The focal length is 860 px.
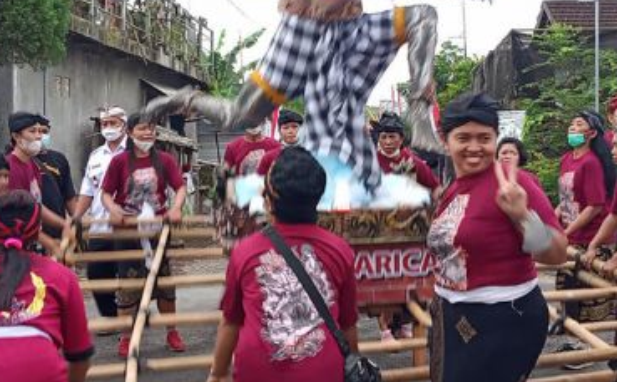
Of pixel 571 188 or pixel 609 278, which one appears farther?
pixel 571 188

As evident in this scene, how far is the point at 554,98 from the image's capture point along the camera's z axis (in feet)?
32.9

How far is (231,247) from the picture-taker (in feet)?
11.2

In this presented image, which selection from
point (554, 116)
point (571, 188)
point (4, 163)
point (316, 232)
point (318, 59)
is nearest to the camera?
point (316, 232)

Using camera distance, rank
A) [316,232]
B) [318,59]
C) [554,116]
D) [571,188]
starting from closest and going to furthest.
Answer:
[316,232] → [318,59] → [571,188] → [554,116]

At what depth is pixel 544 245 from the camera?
8.25 feet

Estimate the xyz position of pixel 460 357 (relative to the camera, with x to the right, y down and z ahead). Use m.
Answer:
(0.47, 0.51, 2.67)

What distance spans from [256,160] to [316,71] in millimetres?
2341

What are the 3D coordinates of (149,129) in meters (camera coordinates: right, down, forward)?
(-0.97, -0.37, 5.24)

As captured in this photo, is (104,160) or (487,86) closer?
(104,160)

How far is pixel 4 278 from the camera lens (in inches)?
104

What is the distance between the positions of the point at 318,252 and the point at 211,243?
11.1ft

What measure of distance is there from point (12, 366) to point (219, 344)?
606 mm

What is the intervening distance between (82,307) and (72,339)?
10cm

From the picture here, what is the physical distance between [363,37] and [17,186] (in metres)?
2.70

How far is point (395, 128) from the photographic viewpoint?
541 cm

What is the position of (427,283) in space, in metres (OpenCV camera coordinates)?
(0.45, 0.35, 3.30)

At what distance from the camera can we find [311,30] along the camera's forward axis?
3288 mm

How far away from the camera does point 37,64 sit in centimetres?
843

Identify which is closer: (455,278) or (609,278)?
(455,278)

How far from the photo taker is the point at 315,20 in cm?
328

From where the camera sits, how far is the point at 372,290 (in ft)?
10.7

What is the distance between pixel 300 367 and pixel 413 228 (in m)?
0.89
